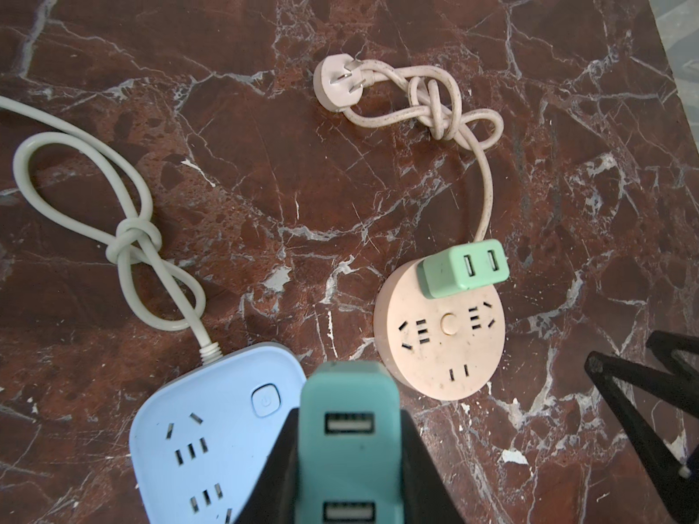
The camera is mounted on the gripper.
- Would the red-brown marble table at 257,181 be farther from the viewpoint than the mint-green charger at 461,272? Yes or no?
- Yes.
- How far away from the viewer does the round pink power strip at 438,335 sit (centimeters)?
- Around 21.4 cm.
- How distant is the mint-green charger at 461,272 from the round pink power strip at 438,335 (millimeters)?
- Just about 61 mm.
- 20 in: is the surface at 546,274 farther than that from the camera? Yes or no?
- No.
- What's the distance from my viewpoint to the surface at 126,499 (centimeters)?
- Depth: 18.0 cm.
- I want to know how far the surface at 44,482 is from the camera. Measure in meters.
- Depth: 0.172 m.
